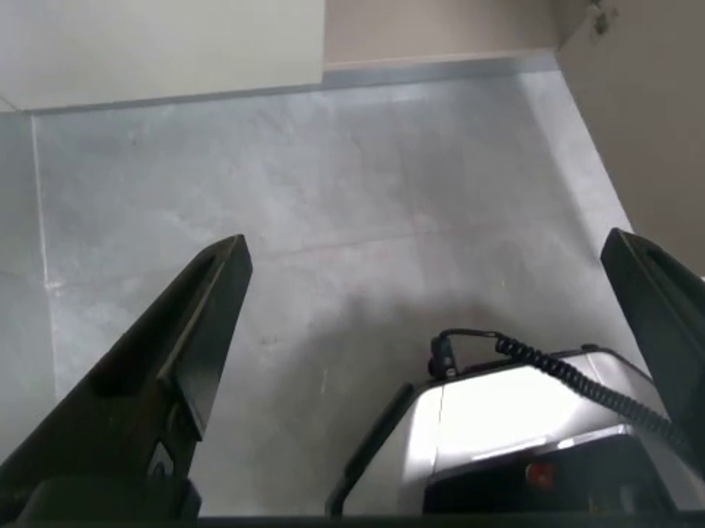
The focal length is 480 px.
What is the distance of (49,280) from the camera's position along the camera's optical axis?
661 mm

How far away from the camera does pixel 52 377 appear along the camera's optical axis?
63.8 centimetres

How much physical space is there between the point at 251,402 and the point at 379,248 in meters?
0.282

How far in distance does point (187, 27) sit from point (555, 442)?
55.0 centimetres

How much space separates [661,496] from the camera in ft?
1.620

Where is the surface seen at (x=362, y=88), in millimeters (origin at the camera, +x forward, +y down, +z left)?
(724, -264, -16)

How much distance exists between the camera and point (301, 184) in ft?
2.302

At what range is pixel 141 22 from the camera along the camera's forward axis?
424mm

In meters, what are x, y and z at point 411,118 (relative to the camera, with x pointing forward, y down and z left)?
(0.738, -0.226, -0.094)

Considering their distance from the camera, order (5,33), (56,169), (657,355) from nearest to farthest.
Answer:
1. (657,355)
2. (5,33)
3. (56,169)

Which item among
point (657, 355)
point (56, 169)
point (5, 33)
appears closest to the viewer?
point (657, 355)

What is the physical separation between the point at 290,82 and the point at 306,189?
0.175m

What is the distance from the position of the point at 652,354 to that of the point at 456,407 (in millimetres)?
405

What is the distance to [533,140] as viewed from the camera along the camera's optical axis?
76.0 cm

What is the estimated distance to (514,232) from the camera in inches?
29.10

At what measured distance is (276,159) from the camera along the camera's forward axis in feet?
2.299

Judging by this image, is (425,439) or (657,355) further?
(425,439)

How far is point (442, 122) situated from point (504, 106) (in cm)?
11.2

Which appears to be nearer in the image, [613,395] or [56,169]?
[613,395]

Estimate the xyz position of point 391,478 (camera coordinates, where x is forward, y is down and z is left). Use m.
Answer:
(0.486, 0.221, -0.041)

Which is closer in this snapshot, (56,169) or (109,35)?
(109,35)

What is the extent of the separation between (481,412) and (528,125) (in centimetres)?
49.4

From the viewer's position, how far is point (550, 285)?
75.1 centimetres
